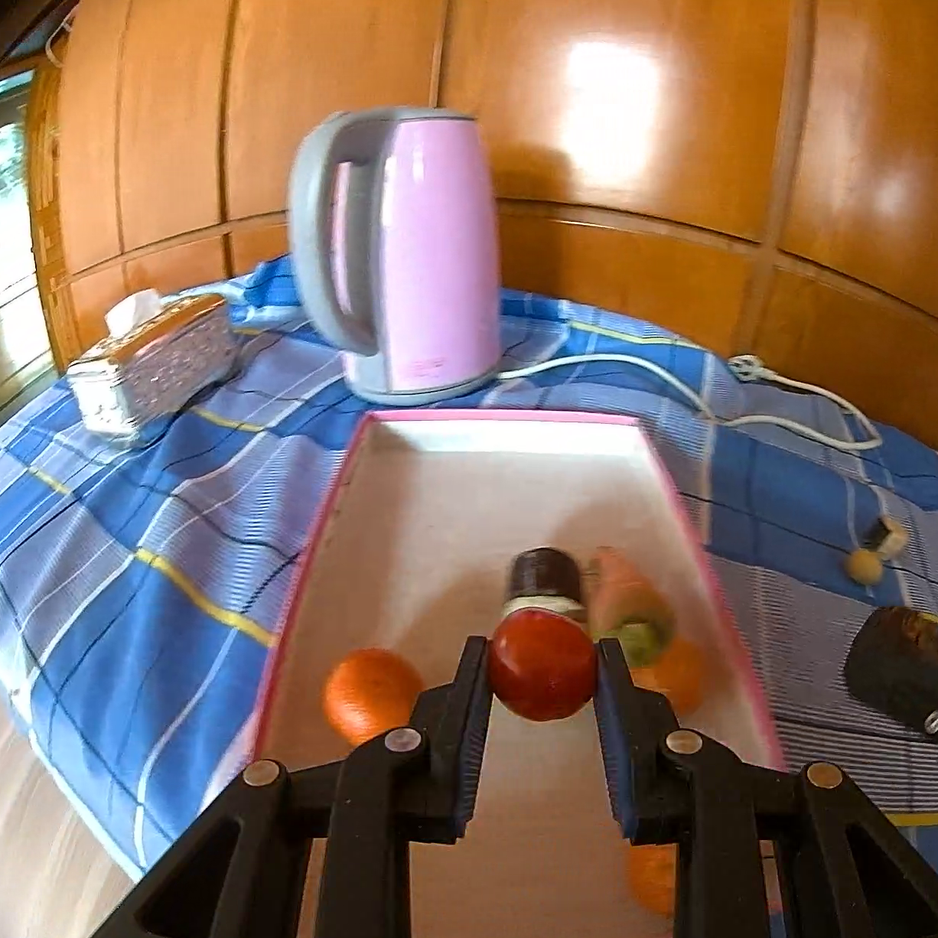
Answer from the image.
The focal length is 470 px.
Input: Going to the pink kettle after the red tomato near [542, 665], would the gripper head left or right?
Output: left
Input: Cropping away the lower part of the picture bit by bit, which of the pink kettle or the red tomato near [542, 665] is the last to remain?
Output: the pink kettle
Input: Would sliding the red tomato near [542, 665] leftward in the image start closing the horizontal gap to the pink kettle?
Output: yes
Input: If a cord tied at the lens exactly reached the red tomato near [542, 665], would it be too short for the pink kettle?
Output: yes
